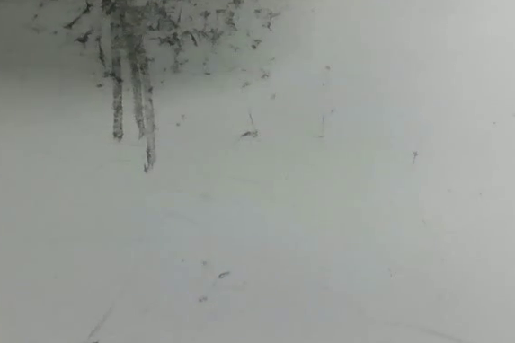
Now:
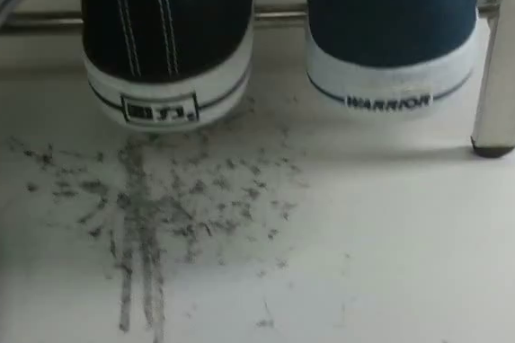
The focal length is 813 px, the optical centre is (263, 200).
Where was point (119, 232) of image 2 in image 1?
[107, 38]
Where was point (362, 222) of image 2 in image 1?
[343, 32]
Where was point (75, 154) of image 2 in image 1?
out of view
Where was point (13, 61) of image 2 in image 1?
out of view
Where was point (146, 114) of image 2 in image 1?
out of view
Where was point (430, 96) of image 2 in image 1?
out of view
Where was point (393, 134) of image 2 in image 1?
out of view
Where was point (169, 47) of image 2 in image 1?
out of view
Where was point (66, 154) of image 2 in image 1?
out of view
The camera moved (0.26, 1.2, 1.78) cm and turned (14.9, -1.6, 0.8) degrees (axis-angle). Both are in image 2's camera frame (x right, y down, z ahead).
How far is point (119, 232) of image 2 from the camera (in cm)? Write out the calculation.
Same point in image 1: (107, 38)
Lens distortion: small
Without the rotation = (107, 38) rotated by (-14.9, 1.6, -0.8) degrees = (132, 254)
Parallax in y = 254 - 232 = 22 px
Pixels from centre = 254 - 200 = 54 px
Depth = (focal length · move down - pixels from centre · move ahead) / parallax = (813 · 1.2 - 54 · 1.78) / 22 = (975.6 - 96.12) / 22 = 879.48 / 22 = 40.0 cm
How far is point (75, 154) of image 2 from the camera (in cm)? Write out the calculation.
Same point in image 1: out of view, so can't triangulate
Depth by eye ≈ 44.3 cm
